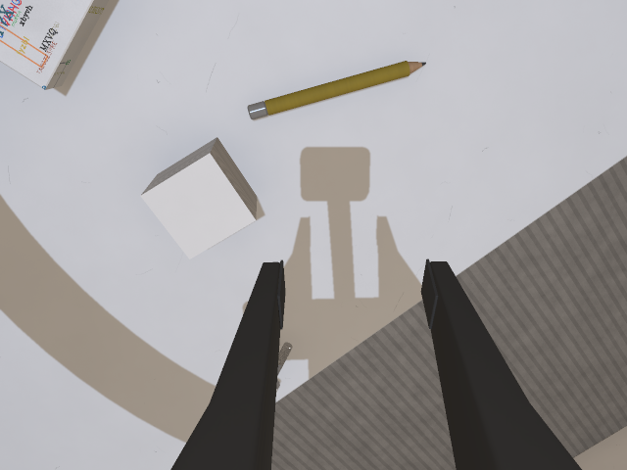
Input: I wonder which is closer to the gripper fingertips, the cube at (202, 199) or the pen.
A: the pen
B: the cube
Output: B: the cube
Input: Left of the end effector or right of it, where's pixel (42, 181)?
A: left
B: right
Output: A: left
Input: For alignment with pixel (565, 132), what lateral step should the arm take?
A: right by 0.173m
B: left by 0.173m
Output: A: right by 0.173m
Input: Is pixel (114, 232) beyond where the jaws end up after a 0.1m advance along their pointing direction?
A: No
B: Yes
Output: B: Yes
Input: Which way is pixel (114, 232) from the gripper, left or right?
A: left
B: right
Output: A: left
